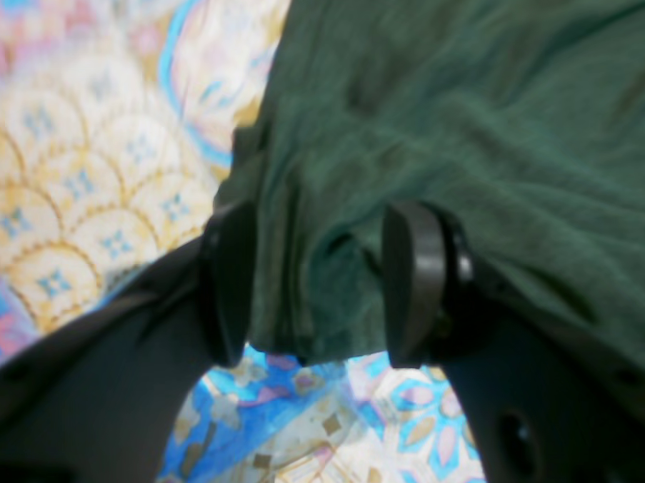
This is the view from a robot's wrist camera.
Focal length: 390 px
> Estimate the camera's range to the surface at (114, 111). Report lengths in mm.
169 mm
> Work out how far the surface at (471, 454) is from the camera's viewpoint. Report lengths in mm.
184 mm
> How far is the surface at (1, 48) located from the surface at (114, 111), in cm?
5.2 cm
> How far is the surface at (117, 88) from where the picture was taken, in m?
0.169 m
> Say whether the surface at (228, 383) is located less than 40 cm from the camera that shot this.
yes
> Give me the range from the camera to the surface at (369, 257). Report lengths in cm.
16.0 cm
